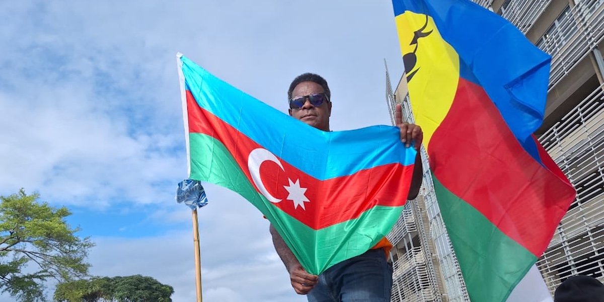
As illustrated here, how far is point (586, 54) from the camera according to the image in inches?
457

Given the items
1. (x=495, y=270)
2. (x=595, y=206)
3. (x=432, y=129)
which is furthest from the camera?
(x=595, y=206)

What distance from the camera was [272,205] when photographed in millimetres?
3029

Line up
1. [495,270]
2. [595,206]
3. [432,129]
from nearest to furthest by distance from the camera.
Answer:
[495,270], [432,129], [595,206]

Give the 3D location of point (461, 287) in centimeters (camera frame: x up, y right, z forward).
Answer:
(-661, 771, 2262)

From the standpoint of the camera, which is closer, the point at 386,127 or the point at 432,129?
the point at 386,127

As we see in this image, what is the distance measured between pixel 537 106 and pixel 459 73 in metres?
0.81

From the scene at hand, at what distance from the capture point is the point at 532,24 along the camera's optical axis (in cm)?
1466

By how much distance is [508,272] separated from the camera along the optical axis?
2975mm

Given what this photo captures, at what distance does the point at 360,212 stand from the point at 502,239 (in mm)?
1010

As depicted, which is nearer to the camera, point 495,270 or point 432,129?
point 495,270

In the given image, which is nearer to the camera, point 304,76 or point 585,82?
point 304,76

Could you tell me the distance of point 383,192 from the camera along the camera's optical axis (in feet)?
9.91

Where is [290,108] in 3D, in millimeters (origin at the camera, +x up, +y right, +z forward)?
(315, -89, 3504)

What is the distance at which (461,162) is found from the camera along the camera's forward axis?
11.3 ft

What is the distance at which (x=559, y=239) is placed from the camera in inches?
503

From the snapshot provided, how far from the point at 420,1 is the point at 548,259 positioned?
11.9 m

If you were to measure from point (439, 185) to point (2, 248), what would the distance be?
25.1 meters

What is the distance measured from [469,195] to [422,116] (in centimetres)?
89

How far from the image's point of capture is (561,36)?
12609 mm

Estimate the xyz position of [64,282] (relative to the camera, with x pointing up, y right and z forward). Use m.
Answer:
(-6.54, -11.82, 23.25)

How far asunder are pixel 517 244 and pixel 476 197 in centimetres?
41

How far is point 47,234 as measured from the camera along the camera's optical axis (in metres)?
23.9
